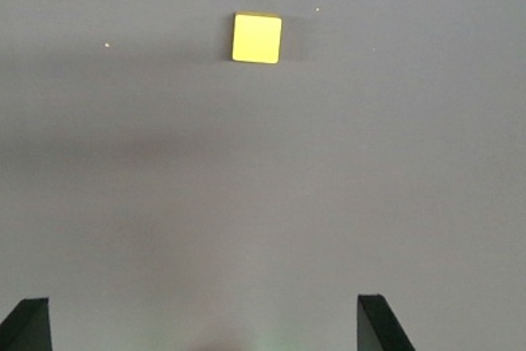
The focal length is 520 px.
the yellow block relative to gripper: Right by 3.5 cm, up by 10.6 cm, forward by 41.7 cm.
